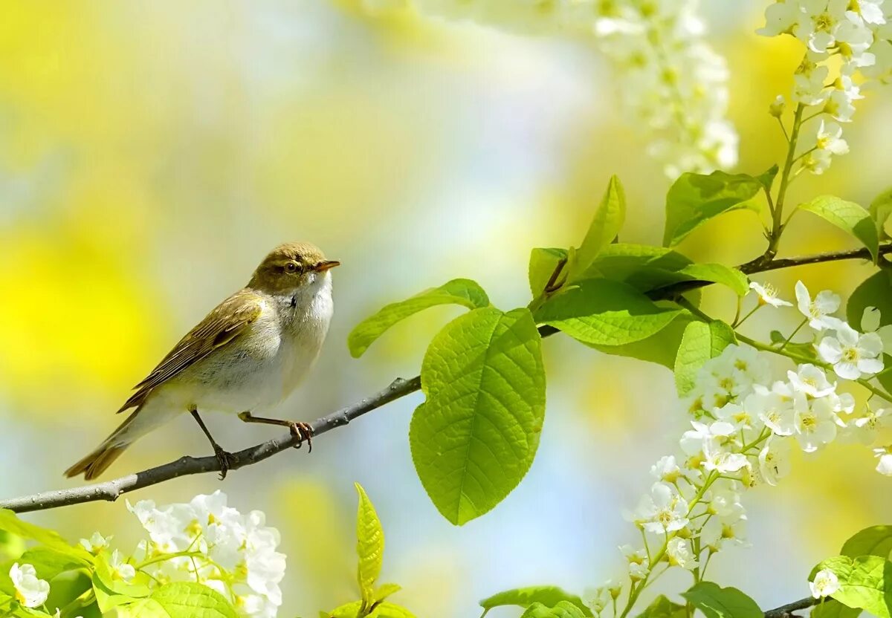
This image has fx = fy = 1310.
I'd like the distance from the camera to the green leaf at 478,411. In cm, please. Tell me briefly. Measured from the camera, the green leaf at 478,411 is 38.0 centimetres away.
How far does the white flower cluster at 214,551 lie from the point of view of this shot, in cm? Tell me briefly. From the lens, the white flower cluster at 214,551 is about 42.5 centimetres away.
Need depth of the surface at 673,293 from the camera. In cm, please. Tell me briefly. In this image, the depth of the surface at 673,293 is roughly 40.8 centimetres.
